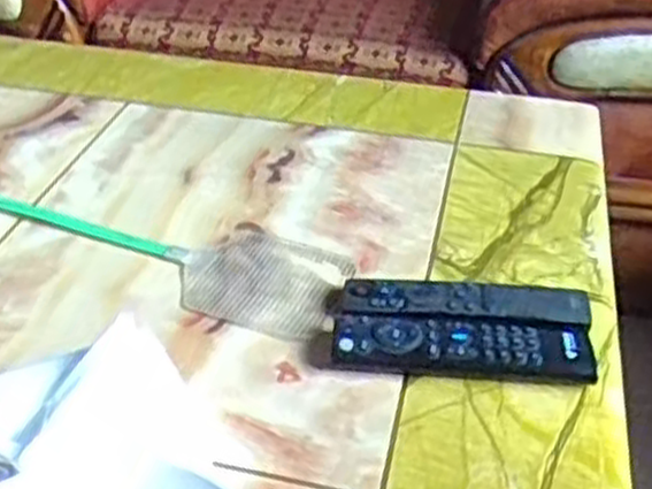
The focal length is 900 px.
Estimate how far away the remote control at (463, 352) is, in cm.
56.8
